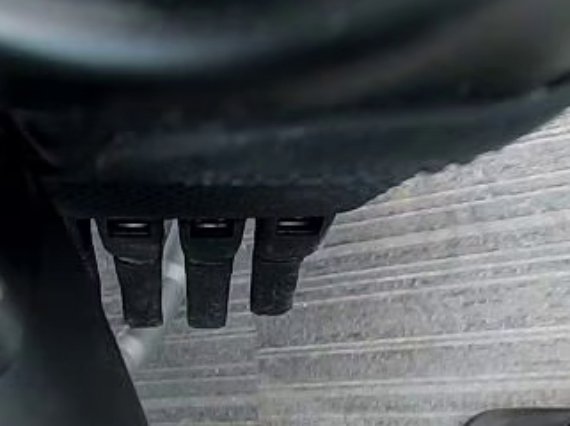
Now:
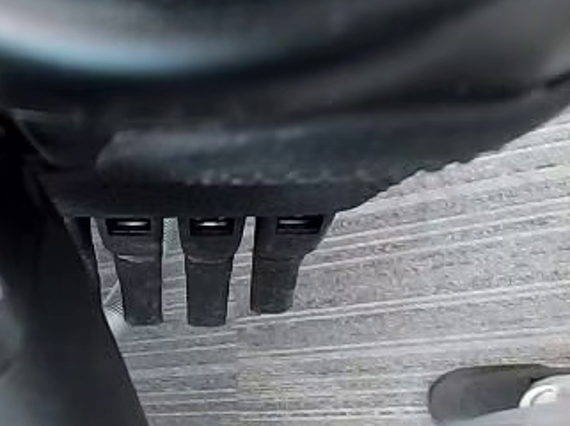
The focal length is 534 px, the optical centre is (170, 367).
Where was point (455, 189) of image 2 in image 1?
[487, 225]
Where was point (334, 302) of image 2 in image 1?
[360, 336]
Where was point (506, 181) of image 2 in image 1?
[541, 220]
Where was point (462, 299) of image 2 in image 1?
[494, 337]
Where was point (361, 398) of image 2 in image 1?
out of view
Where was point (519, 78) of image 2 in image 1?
on the gripper
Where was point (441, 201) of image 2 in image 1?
[472, 237]
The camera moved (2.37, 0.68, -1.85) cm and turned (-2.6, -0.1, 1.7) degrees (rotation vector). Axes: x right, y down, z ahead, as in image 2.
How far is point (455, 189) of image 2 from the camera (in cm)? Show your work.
In image 1: (487, 225)
Lens distortion: small
Corrected for the turn = (487, 225) rotated by (2.6, 0.1, -1.7) degrees = (488, 189)
Shift in x = 488 − 455 = 33 px
Pixels from centre = 488 − 170 = 318 px
Depth = (focal length × move right − pixels from centre × move ahead) / shift = (534 × 2.37 − 318 × (-1.85)) / 33 = (1265.58 − (-588.3)) / 33 = 1853.88 / 33 = 56.2 cm
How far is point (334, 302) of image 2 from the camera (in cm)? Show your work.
In image 1: (360, 336)
Lens distortion: small
Corrected for the turn = (360, 336) rotated by (2.6, 0.1, -1.7) degrees = (360, 306)
Shift in x = 360 − 334 = 26 px
Pixels from centre = 360 − 170 = 190 px
Depth = (focal length × move right − pixels from centre × move ahead) / shift = (534 × 2.37 − 190 × (-1.85)) / 26 = (1265.58 − (-351.5)) / 26 = 1617.08 / 26 = 62.2 cm
